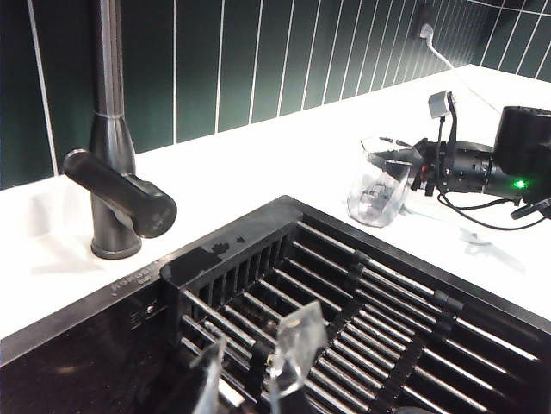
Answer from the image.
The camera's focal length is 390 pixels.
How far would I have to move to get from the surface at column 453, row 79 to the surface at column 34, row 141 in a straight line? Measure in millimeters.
Roughly 1517 millimeters in a straight line.

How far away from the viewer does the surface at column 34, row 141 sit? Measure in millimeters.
Depth: 372 millimeters.

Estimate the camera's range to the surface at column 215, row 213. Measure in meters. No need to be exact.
0.50 meters.

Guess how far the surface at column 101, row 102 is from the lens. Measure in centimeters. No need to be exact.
Looks like 33 centimeters.

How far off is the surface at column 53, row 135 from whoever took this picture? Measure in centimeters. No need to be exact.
About 39 centimeters.

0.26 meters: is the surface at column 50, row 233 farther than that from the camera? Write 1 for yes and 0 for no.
1

